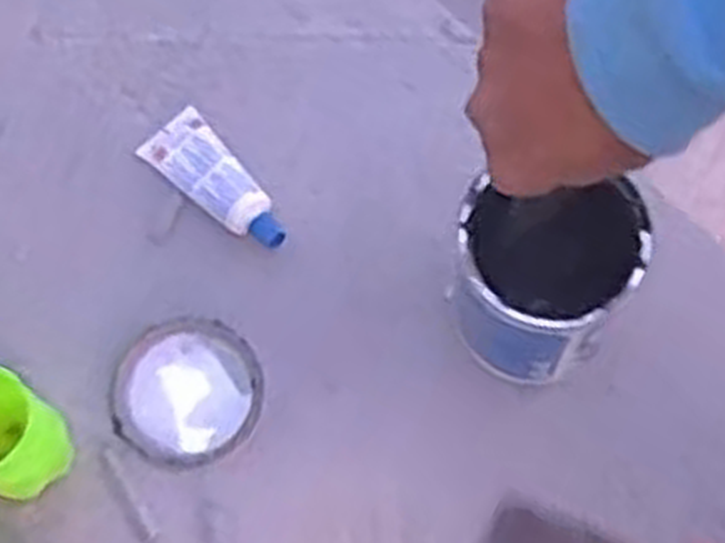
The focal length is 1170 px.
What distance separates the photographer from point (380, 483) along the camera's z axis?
2.257 ft

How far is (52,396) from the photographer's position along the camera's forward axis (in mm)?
716

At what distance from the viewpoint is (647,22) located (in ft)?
1.32

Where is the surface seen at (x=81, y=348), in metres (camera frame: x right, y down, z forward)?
(-0.170, 0.047, 0.726)

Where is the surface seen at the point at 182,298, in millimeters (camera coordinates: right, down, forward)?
(-109, 17, 726)

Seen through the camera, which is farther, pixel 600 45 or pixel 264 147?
pixel 264 147

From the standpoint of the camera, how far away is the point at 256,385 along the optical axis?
0.71 m

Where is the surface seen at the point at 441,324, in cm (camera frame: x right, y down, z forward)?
(4.8, 3.2, 71.0)

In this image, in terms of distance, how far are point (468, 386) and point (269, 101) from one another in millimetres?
232

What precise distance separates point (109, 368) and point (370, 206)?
0.19m

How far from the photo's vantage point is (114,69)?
2.615 feet

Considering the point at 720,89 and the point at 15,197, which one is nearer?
the point at 720,89

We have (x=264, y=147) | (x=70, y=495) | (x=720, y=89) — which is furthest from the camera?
(x=264, y=147)

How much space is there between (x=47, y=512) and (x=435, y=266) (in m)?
0.27

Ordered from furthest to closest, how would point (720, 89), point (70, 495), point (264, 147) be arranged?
point (264, 147) > point (70, 495) > point (720, 89)

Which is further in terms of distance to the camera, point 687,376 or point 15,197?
point 15,197

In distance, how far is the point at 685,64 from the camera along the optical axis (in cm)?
39.6

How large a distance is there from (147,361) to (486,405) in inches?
8.12

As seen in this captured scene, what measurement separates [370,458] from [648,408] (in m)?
0.17

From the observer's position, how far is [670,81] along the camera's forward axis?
40.5 cm

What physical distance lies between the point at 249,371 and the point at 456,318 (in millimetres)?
129

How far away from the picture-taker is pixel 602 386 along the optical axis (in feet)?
2.27

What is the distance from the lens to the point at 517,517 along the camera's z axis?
0.54m
